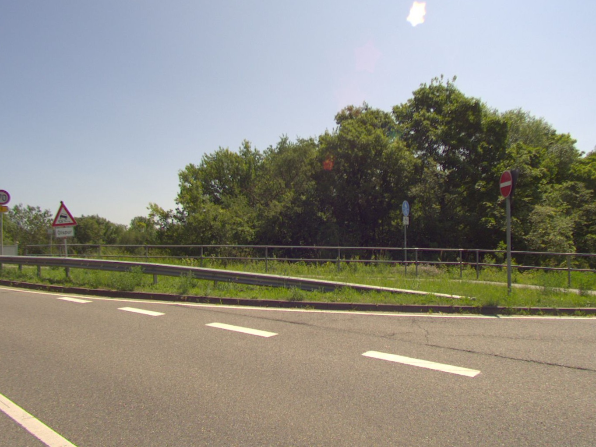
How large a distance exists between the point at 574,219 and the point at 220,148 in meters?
25.9

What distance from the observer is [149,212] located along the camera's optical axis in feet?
119

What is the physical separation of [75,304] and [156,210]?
26.9 metres

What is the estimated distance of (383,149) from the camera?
1070 inches

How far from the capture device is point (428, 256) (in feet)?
82.4

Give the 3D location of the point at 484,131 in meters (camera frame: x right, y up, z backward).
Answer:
(12.17, 5.81, -28.59)

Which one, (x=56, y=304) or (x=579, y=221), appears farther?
(x=579, y=221)

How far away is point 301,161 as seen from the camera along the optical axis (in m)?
31.2

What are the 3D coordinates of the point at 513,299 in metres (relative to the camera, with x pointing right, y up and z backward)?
(4.43, -1.52, -8.97)

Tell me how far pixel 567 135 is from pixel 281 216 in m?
24.8

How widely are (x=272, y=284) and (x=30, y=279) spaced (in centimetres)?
898

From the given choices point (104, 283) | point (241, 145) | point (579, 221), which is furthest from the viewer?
point (241, 145)

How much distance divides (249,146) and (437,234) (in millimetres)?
18976

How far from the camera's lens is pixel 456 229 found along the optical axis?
25738mm

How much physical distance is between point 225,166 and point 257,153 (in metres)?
2.90

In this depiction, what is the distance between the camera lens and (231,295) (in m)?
9.98

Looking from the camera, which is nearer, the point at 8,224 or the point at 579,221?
the point at 579,221

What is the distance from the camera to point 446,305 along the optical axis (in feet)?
28.6

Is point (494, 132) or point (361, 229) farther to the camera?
point (494, 132)

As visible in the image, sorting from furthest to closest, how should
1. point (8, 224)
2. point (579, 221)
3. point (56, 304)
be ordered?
point (8, 224), point (579, 221), point (56, 304)

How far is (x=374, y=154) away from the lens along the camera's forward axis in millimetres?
26447

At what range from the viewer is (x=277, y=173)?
33.0 meters

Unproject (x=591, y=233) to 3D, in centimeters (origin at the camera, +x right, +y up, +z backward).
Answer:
(1964, -64, -2922)
